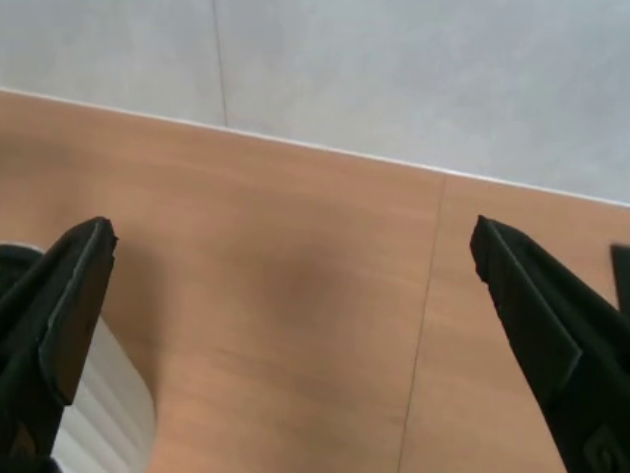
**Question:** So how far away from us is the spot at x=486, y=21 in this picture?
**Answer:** 21.4 inches

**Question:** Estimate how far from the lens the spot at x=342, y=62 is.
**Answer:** 24.0 inches

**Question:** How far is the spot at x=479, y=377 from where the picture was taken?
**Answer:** 18.9 inches

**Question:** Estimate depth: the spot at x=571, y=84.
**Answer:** 22.8 inches

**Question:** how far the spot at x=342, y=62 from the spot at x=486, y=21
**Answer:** 6.5 inches

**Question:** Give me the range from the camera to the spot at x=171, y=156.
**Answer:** 26.8 inches

